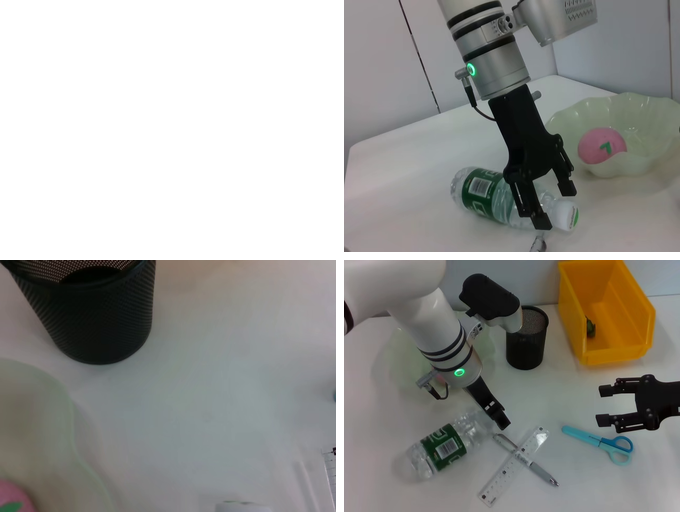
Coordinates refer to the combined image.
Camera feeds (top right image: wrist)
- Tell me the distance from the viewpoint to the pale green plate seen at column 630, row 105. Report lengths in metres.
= 0.549
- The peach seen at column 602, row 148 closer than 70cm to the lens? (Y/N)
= Y
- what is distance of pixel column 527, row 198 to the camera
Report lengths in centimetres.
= 31.3
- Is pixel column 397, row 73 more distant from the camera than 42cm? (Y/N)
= Y
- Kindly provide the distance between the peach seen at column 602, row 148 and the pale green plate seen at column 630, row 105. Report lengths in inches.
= 5.9
